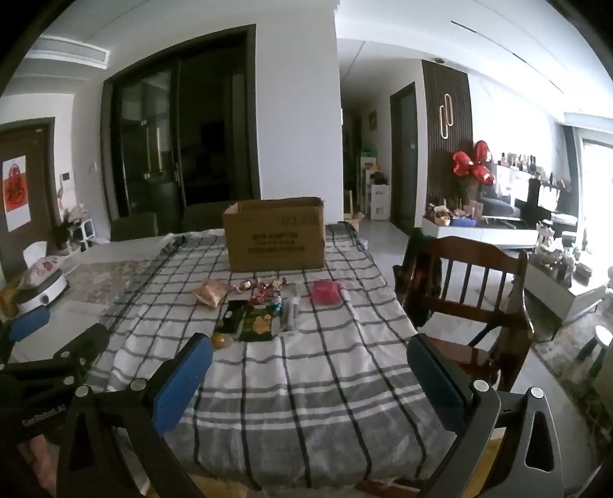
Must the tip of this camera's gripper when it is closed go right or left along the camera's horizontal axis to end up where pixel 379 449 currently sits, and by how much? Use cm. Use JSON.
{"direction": "right", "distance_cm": 7.1}

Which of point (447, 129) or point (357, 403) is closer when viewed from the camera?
point (357, 403)

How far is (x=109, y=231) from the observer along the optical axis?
1.69 m

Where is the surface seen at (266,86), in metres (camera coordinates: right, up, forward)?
(-0.313, 1.264, 1.311)

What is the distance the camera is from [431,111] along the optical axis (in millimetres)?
1987

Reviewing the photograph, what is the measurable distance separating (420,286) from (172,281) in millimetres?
674

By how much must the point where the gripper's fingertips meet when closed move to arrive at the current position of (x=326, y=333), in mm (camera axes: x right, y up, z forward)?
(25, -74, 237)

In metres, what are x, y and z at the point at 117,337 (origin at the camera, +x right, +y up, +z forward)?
(-0.374, -0.143, 0.329)

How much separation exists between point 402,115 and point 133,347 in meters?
3.85

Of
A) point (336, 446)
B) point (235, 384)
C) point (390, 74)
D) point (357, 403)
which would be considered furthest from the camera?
point (390, 74)

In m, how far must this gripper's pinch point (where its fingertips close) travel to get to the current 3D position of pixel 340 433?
0.17

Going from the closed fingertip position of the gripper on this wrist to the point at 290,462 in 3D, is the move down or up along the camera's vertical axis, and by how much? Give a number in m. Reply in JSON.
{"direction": "down", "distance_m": 0.165}

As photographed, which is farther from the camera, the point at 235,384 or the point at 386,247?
the point at 386,247

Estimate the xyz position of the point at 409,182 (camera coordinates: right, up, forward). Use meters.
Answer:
(1.387, 1.134, 2.971)

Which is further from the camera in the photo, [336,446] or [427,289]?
[427,289]

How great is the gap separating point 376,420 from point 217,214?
102.0 centimetres

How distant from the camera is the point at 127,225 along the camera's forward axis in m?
0.98

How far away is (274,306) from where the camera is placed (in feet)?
1.39

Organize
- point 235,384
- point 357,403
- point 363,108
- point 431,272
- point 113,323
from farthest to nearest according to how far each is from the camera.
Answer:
1. point 363,108
2. point 431,272
3. point 113,323
4. point 235,384
5. point 357,403

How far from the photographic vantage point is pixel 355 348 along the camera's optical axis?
0.33 m

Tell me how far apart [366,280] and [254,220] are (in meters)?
0.28

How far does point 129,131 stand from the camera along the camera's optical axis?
1423mm

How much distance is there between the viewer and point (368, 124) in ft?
13.15

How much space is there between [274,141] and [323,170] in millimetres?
413

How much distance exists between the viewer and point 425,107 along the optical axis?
2.00 metres

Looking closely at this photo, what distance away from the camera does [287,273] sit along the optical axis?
562 mm

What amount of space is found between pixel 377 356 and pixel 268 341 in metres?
0.17
